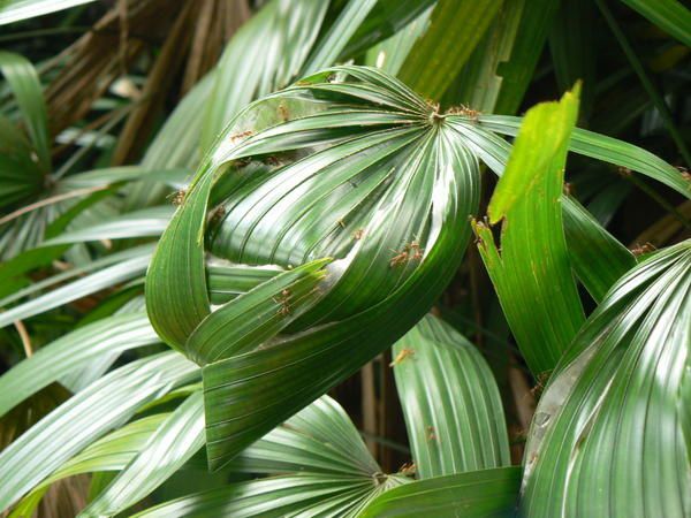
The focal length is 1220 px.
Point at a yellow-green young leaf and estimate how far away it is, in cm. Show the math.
Position in the image: (534, 237)
Edge pixels: (534, 371), (537, 106)
Span in pixels = √((537 − 534)² + (371 − 106)²) = 265 px
True span ≈ 10.0 cm
Depth = focal length × true span / span in pixels = 1220 × 10.0 / 265 = 46.0 cm
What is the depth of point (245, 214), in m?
0.480
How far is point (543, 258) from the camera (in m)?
0.463
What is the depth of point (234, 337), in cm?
45.8
